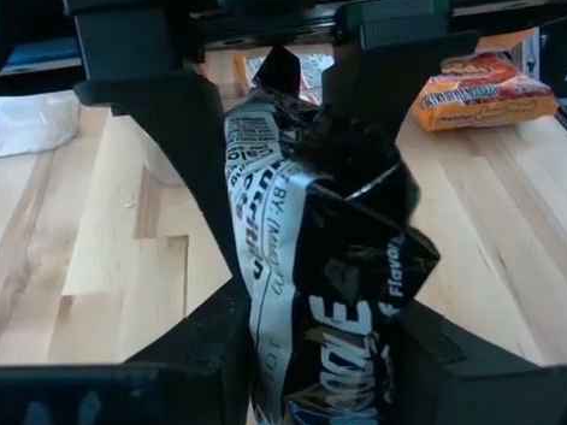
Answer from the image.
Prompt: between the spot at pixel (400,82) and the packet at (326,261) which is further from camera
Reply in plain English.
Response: Between the spot at pixel (400,82) and the packet at (326,261), the more distant from the lens is the spot at pixel (400,82).

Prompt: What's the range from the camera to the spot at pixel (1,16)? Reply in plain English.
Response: In camera coordinates, the spot at pixel (1,16) has a depth of 0.079 meters.

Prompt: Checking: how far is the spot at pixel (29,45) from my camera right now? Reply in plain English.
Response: From the look of it, the spot at pixel (29,45) is 0.101 meters from the camera.

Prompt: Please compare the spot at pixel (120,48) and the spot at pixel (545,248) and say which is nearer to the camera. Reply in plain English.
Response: Depth-wise, of the spot at pixel (120,48) and the spot at pixel (545,248), the nearer is the spot at pixel (120,48).

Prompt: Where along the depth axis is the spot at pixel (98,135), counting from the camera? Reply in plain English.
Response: The camera is separated from the spot at pixel (98,135) by 0.370 meters.

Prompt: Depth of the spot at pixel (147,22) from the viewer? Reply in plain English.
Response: The scene depth at the spot at pixel (147,22) is 0.088 meters.

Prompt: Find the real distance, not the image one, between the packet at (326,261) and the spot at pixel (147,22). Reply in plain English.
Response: The 3D distance between the packet at (326,261) and the spot at pixel (147,22) comes to 0.068 meters.

